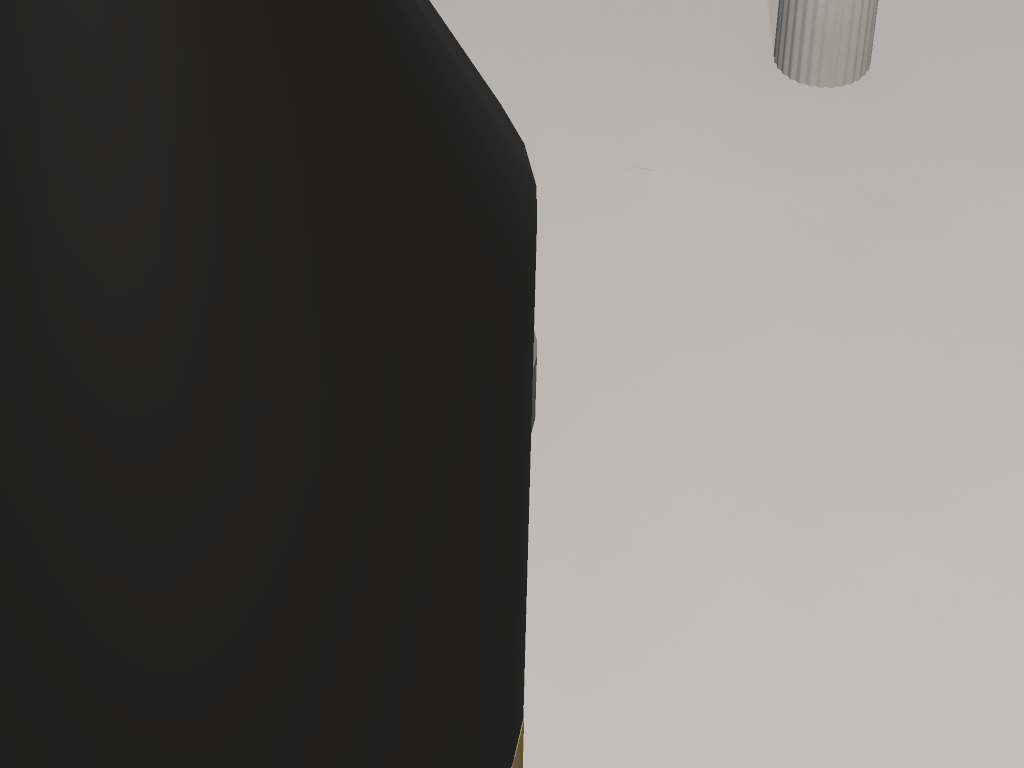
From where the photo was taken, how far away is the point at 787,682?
1.810 ft

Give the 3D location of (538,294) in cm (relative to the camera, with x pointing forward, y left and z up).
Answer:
(64.0, -0.6, 2.1)

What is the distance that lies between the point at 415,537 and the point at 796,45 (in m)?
0.44

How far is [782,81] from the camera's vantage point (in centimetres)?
70.5

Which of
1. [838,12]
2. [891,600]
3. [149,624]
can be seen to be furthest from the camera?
[838,12]

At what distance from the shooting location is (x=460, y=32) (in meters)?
0.72

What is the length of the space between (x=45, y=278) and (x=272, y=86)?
0.03 metres

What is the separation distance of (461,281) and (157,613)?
0.04 m

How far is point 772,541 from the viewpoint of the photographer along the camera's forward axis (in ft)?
1.91

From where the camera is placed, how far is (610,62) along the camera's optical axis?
71.0 centimetres

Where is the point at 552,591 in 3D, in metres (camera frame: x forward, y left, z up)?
(0.569, -0.008, -0.043)

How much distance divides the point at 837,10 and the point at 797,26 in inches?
0.48

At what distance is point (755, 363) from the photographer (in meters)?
0.62

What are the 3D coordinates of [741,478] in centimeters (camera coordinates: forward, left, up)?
(59.5, -5.0, -2.1)

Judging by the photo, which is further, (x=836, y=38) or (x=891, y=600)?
(x=836, y=38)

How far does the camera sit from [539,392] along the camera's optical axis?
2.018ft

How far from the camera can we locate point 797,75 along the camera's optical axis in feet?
2.31

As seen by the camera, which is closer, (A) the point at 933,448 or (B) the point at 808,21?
(A) the point at 933,448

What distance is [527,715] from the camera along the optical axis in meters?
0.54

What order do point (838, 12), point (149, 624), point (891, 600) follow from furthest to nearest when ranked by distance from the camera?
point (838, 12) → point (891, 600) → point (149, 624)

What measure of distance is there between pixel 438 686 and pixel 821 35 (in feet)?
1.38

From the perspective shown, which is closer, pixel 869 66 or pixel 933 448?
pixel 933 448

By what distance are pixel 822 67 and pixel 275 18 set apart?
45.8cm
